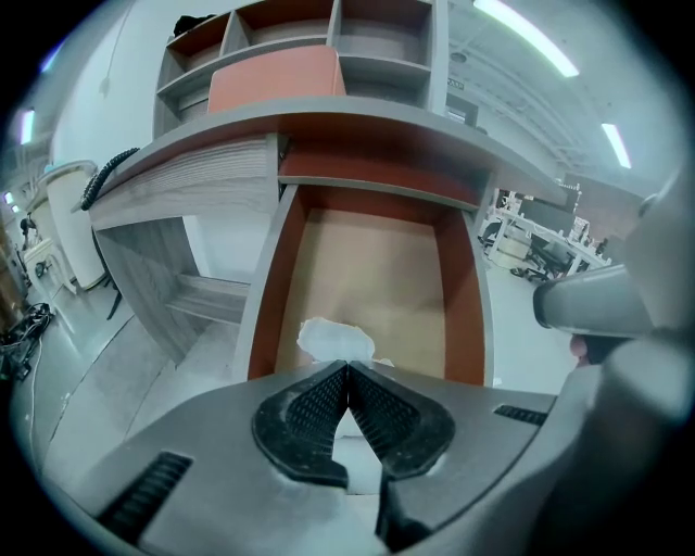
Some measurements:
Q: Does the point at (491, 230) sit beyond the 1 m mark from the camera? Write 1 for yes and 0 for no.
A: 1
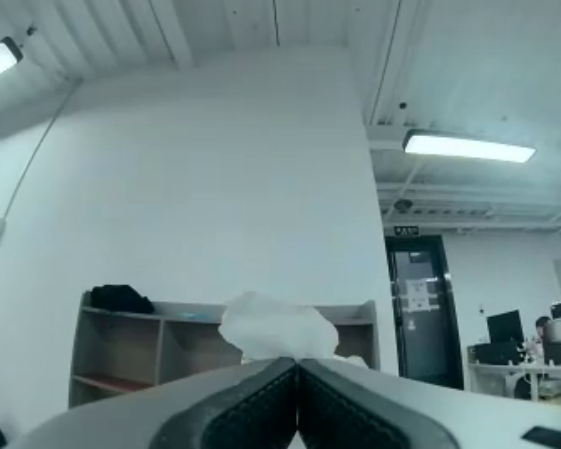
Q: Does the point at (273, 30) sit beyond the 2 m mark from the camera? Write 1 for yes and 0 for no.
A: 0
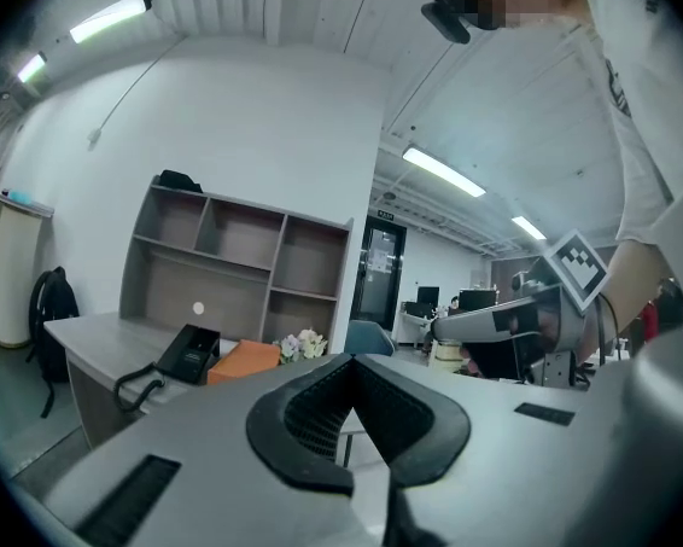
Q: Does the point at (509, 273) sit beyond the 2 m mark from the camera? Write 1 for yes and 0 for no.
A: 1
